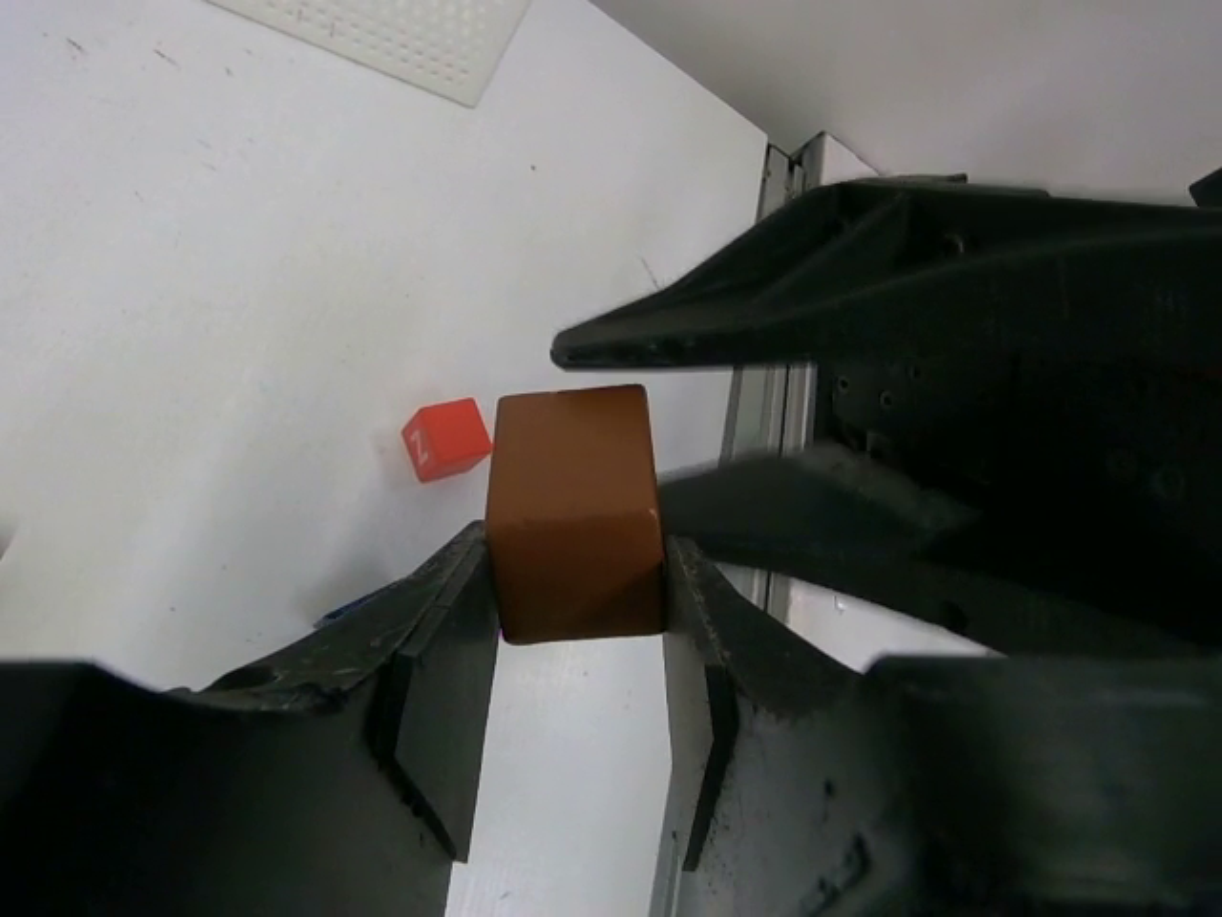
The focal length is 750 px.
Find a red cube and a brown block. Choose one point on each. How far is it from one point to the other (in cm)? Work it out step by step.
Red cube: pixel (447, 440), depth ≈ 35.4 cm
Brown block: pixel (575, 530), depth ≈ 12.7 cm
Difference across the image ≈ 7.5 cm
Depth difference = 35.4 − 12.7 = 22.7 cm
Straight-line distance = √(difference across the image² + depth difference²) = √(7.5² + 22.7²) = 23.9 cm
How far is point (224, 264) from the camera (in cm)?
35.6
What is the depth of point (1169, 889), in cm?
2.9
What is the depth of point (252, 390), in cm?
34.3
